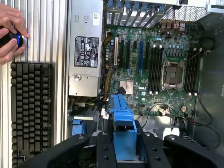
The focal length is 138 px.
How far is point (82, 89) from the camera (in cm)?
30.7
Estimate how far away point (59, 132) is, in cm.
48.3
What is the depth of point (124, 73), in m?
0.458
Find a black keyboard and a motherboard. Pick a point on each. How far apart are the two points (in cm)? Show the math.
Black keyboard: at (29, 109), depth ≈ 44.4 cm
Motherboard: at (154, 70), depth ≈ 46.0 cm
Gap across the image ≈ 42.8 cm
Depth gap = 46.0 − 44.4 = 1.6 cm
Straight-line distance = √(gap across the image² + depth gap²) = √(42.8² + 1.6²) = 42.8 cm
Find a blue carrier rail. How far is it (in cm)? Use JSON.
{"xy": [122, 116], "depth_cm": 12.5}
